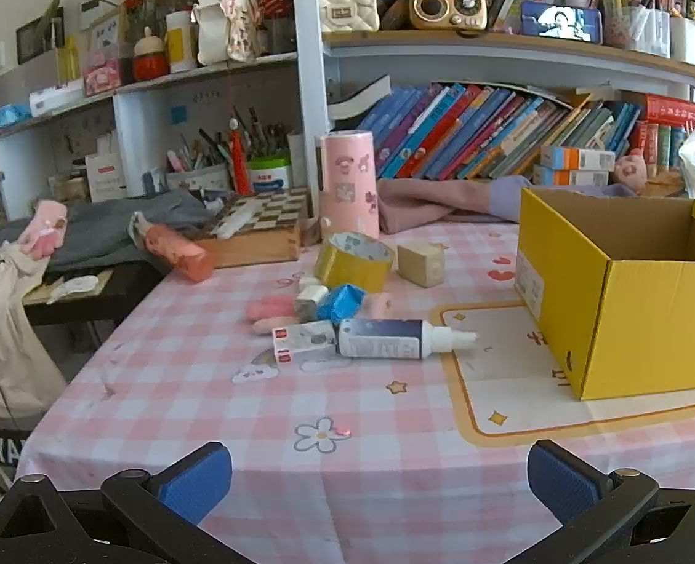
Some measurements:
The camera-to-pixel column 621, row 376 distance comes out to 12 inches.
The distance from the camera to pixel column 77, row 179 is 39 inches.
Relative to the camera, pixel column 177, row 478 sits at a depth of 4 inches.
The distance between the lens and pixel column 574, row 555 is 2 inches.
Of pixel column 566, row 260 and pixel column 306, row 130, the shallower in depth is pixel column 566, row 260.
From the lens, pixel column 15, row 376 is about 24 inches away.
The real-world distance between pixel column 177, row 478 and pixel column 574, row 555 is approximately 3 inches.
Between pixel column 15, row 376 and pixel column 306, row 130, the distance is 25 inches.
